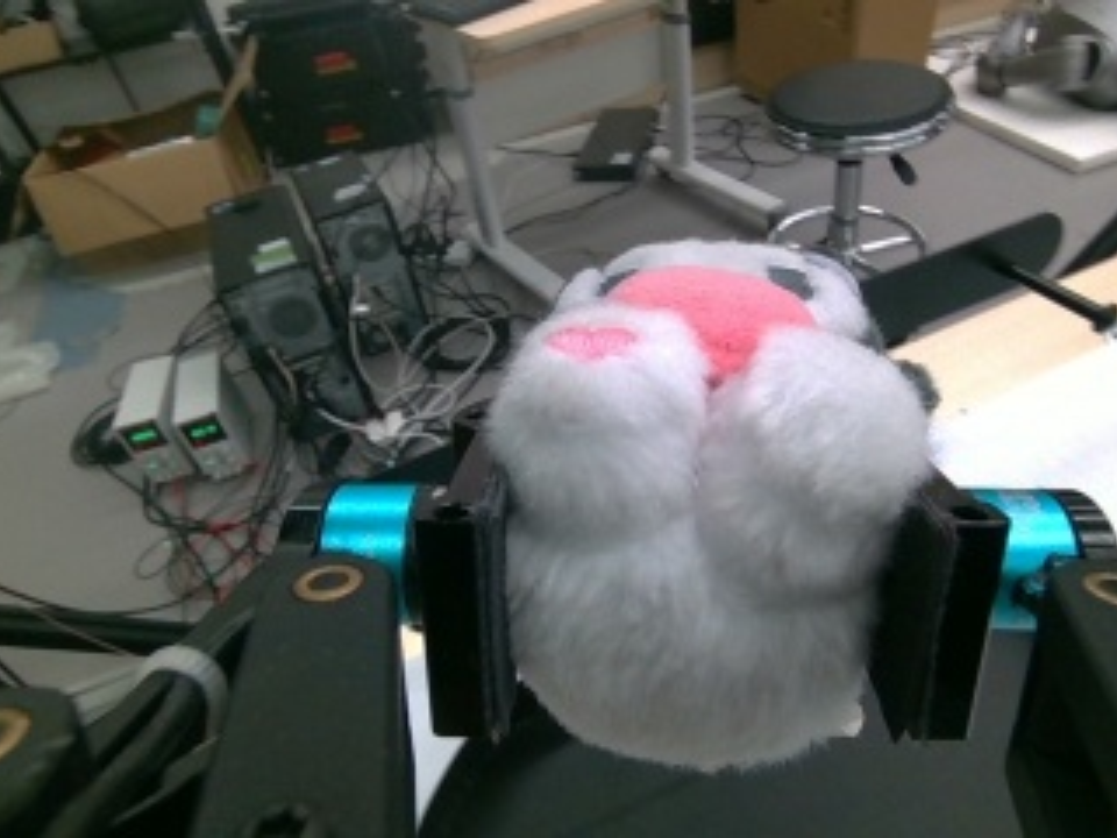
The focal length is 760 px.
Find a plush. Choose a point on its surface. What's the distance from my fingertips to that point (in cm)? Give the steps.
Where the fingertips would meet: at (668, 468), depth ≈ 11.4 cm
Plush: at (710, 420), depth ≈ 8.5 cm
Ahead = object depth - fingertip depth = 8.5 - 11.4 = -2.9 cm
Right of the fingertips ≈ 0.2 cm
Down from the fingertips ≈ -0.7 cm
Total distance = √(ahead² + right² + down²) = √((-2.9)² + 0.2² + (-0.7)²) = 3.0 cm
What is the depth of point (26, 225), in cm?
236.1
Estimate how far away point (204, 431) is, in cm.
136.7
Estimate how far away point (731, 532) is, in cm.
8.1
